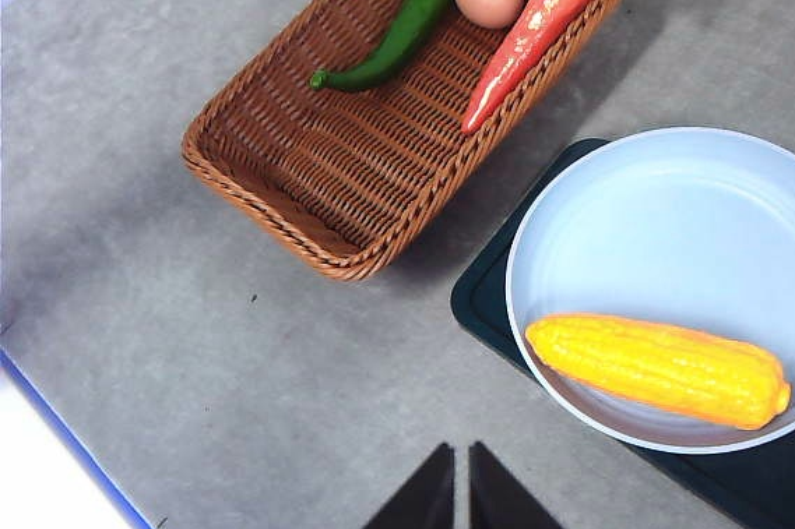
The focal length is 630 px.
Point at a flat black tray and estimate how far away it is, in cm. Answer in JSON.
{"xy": [783, 498], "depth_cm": 32.6}
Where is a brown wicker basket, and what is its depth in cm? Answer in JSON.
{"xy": [306, 157], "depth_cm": 47.9}
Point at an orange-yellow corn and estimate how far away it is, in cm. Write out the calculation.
Pixel: (657, 370)
Edges: (525, 330), (789, 398)
Apparent size = √((789 − 525)² + (398 − 330)²) = 273 px
True size ≈ 13.9 cm
Depth = focal length × true size ÷ apparent size = 630 × 13.9 ÷ 273 = 32.1 cm
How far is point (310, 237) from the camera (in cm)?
39.1
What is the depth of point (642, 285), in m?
0.387
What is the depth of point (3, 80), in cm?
61.8
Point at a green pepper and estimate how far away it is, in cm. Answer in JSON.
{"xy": [398, 39], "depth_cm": 46.6}
